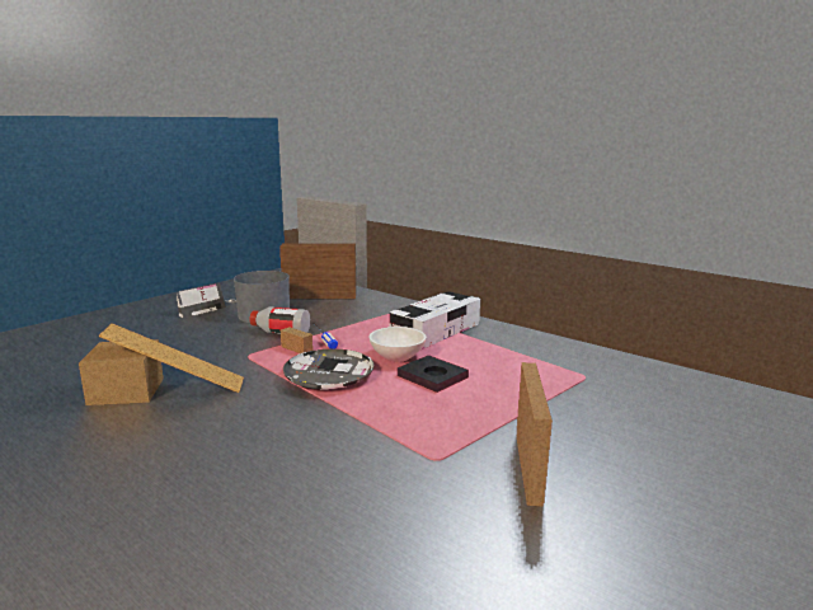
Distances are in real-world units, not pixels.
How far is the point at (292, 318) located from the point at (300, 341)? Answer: 0.09 m
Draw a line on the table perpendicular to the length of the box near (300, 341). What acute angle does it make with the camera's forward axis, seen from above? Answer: 37°
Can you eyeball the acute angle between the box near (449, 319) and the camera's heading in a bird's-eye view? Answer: 40°
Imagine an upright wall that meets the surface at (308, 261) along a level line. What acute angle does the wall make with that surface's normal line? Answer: 90°
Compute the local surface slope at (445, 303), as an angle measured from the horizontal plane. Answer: 0°
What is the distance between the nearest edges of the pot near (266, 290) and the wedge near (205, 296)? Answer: 0.06 m
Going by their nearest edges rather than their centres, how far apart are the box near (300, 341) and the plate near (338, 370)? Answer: 0.03 m
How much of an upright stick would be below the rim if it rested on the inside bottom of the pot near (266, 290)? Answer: 0.08 m
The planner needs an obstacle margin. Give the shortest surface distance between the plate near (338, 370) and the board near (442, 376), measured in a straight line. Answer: 0.04 m
